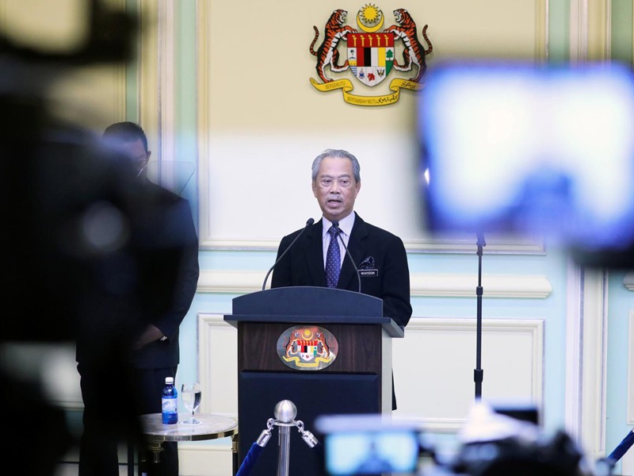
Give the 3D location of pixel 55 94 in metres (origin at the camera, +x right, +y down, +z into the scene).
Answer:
(-0.06, -0.03, 0.40)

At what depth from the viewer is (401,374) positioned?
30.0 ft

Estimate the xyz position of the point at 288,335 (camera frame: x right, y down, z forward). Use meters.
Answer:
(-0.08, 0.28, 5.36)

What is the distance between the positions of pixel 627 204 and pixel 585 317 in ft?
28.9

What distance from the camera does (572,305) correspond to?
915 cm

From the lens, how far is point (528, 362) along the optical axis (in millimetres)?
9157

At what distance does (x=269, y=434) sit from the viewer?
3.89m

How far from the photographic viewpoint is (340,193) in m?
6.33

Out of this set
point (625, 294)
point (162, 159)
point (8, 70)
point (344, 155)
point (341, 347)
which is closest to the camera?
point (8, 70)

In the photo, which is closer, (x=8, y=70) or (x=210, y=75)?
(x=8, y=70)

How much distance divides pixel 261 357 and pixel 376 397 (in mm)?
386

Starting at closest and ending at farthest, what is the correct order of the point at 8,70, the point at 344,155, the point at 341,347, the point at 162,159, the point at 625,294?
the point at 8,70, the point at 162,159, the point at 341,347, the point at 344,155, the point at 625,294

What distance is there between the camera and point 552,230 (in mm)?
435

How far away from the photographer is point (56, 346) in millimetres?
425

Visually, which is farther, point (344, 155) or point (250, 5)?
point (250, 5)

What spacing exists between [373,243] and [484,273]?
9.93ft

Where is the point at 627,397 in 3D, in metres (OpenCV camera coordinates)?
(1.53, 0.79, 9.12)

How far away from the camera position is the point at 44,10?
498mm

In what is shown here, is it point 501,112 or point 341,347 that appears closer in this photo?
point 501,112

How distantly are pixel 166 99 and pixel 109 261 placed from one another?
8.98 metres

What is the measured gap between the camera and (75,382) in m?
0.43

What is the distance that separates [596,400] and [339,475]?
8.54 m

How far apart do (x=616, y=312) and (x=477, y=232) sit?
29.0 feet
